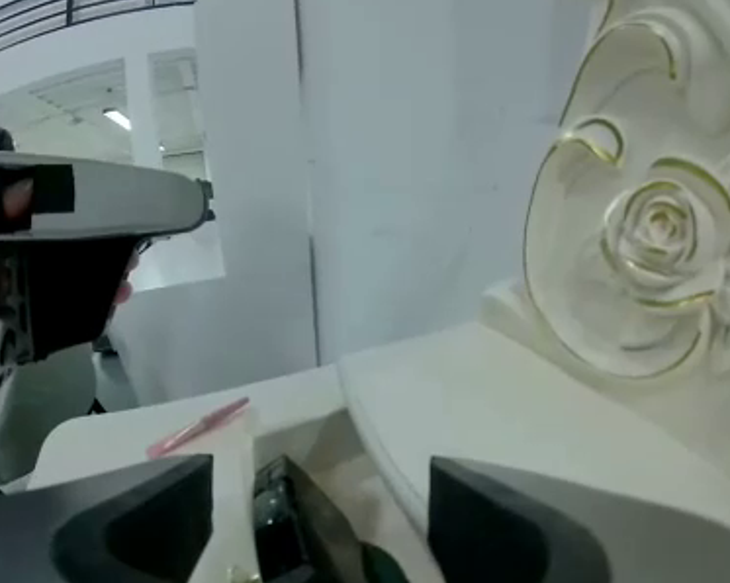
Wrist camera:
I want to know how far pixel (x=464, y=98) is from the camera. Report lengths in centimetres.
Depth: 27.0 cm.
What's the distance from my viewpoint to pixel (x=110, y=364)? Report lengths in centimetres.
Approximately 145.2 cm.
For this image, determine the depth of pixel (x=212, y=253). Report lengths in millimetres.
The camera is 737 mm from pixel (x=212, y=253).
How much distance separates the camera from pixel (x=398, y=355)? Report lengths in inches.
Estimated at 7.7 in.
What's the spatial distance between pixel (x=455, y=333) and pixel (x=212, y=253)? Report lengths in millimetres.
About 720 mm, straight-line.
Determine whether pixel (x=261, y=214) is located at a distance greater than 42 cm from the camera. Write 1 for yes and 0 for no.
1
